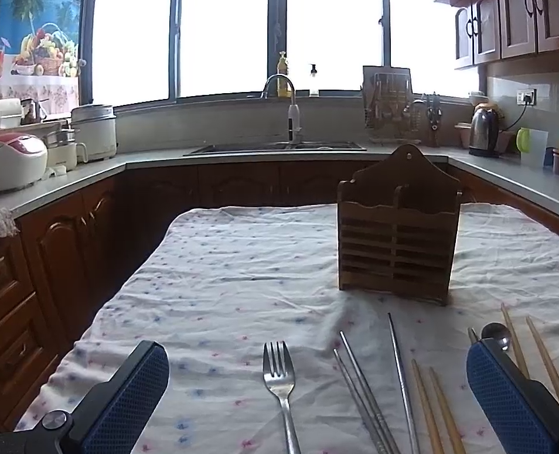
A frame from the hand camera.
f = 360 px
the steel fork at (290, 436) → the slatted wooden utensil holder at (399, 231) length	26.4 cm
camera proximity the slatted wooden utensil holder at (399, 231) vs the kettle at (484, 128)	the slatted wooden utensil holder
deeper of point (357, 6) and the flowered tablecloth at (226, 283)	point (357, 6)
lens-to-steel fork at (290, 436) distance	23.7 cm
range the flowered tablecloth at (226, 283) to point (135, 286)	13.6 cm
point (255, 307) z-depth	42.7 cm
